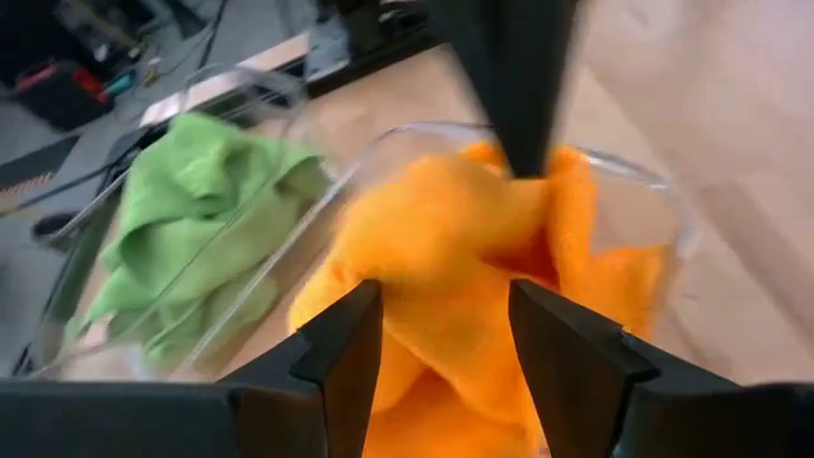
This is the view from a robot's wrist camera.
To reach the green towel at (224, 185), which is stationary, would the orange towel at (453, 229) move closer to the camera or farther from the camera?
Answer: farther
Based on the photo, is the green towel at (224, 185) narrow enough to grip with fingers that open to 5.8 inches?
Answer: yes
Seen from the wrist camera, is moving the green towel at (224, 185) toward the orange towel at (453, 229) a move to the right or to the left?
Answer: right
